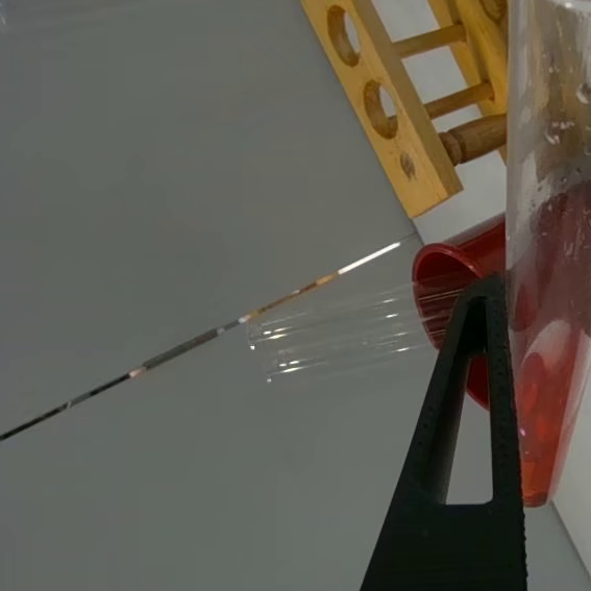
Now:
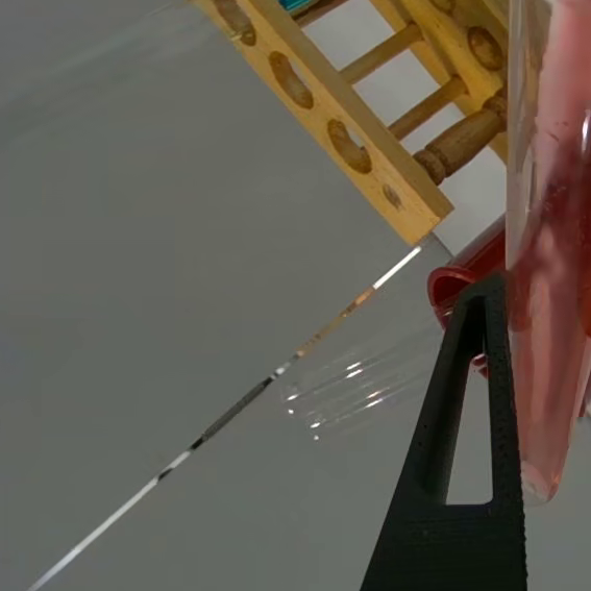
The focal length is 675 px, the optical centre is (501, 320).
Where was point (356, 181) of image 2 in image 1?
[376, 145]
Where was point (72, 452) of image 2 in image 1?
[9, 348]
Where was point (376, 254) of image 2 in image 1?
[360, 236]
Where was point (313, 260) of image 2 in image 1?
[299, 224]
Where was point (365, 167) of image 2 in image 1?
[389, 133]
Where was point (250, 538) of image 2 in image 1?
[166, 478]
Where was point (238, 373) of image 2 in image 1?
[197, 313]
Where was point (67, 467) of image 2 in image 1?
[0, 362]
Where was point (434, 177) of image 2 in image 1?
[451, 158]
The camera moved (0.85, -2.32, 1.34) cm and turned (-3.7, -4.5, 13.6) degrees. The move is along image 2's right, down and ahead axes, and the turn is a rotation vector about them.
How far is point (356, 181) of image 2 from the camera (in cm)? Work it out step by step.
Same point in image 1: (376, 145)
Lens distortion: small
Corrected for the turn = (376, 145) rotated by (3.7, 4.5, -13.6) degrees = (385, 129)
Disparity in y = 129 - 181 = -52 px
Pixels from centre = 129 - 320 = -191 px
Depth = (focal length * move down - pixels from centre * move ahead) / disparity = (675 * (-2.32) - (-191) * 1.34) / (-52) = (-1566 - (-255.94)) / (-52) = -1310.06 / (-52) = 25.2 cm
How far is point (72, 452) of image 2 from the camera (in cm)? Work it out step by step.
Same point in image 1: (9, 348)
Lens distortion: too large to triangulate
Depth by eye: about 37.9 cm
